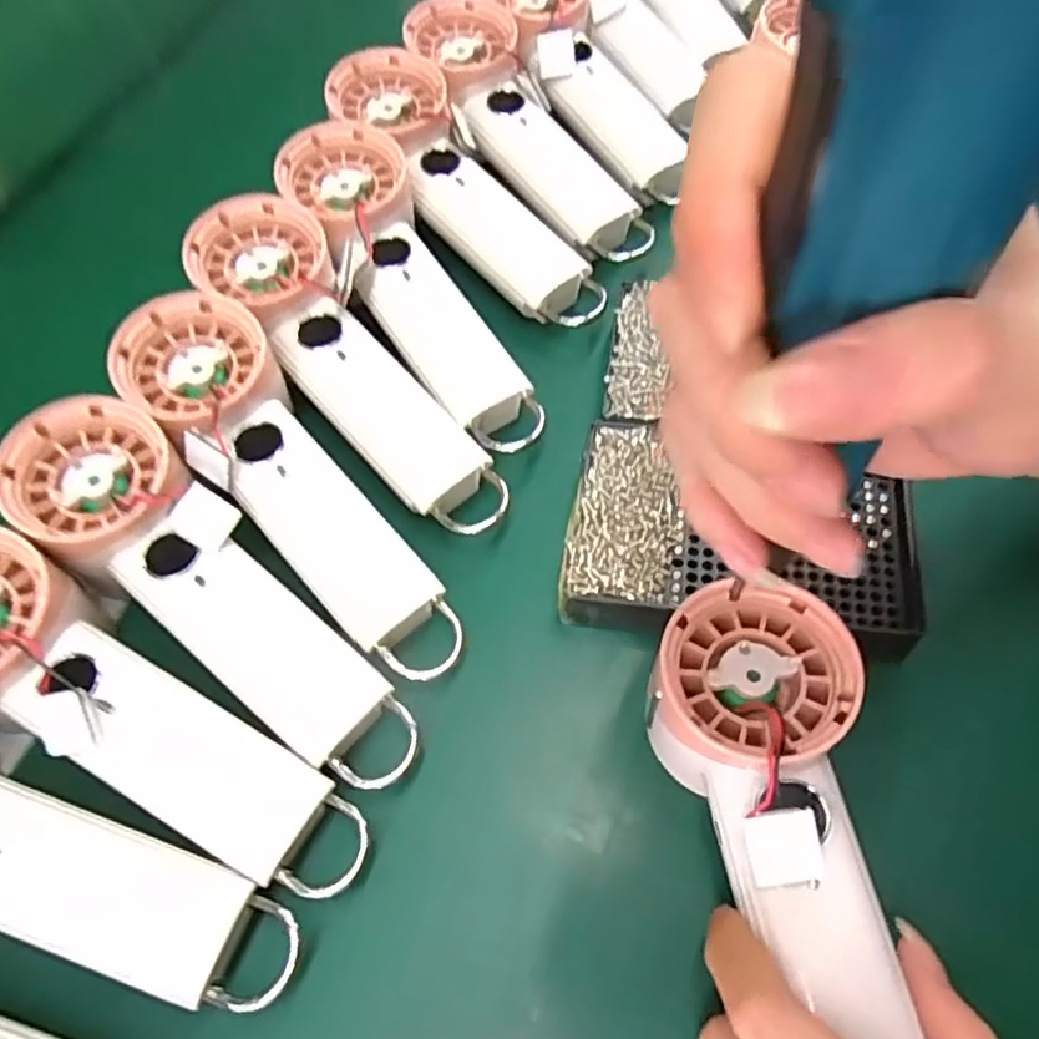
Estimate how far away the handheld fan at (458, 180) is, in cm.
38.6
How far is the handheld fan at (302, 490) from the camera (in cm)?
30.9
